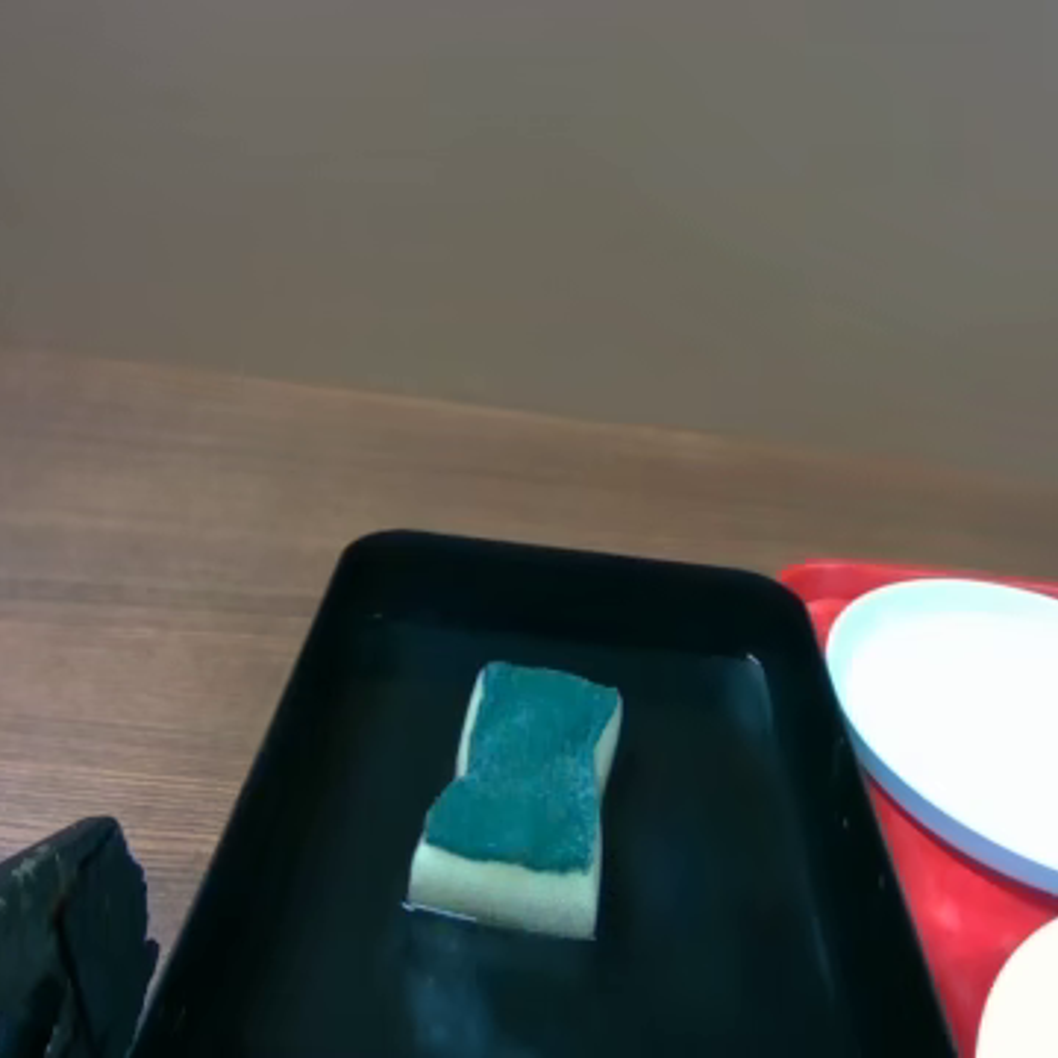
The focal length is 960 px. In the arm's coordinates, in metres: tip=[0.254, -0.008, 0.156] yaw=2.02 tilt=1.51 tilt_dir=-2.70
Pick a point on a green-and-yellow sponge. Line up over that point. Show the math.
Green-and-yellow sponge: at (524, 794)
Spot straight below the gripper: below the image
Gap right in the image ≈ -0.007 m
Gap up in the image ≈ 0.148 m
Image right, in the arm's axes = (cos(yaw), sin(yaw)) = (cos(2.02), sin(2.02)) = (-0.434, 0.901)
Image up, in the arm's axes = (-sin(yaw), cos(yaw)) = (-0.901, -0.434)
Move = gap right * image right + gap up * image up = -0.007 * (-0.434, 0.901) + 0.148 * (-0.901, -0.434) = (-0.130, -0.071) m
New position = tip + move = (0.254, -0.008) + (-0.130, -0.071) = (0.124, -0.079) m
Length of the move = sqrt((-0.130)^2 + (-0.071)^2) = 0.148 m
Lined up to begin with (within 0.02 m)? 0.148 >= 0.02, so no
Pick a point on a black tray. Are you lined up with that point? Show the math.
Black tray: at (310, 850)
Spot straight below the gripper: below the image
Gap right in the image ≈ -0.069 m
Gap up in the image ≈ 0.140 m
Image right, in the arm's axes = (cos(yaw), sin(yaw)) = (cos(2.02), sin(2.02)) = (-0.434, 0.901)
Image up, in the arm's axes = (-sin(yaw), cos(yaw)) = (-0.901, -0.434)
Move = gap right * image right + gap up * image up = -0.069 * (-0.434, 0.901) + 0.140 * (-0.901, -0.434) = (-0.096, -0.123) m
New position = tip + move = (0.254, -0.008) + (-0.096, -0.123) = (0.158, -0.131) m
Length of the move = sqrt((-0.096)^2 + (-0.123)^2) = 0.156 m
Lined up (within 0.02 m)? 0.156 >= 0.02, so no
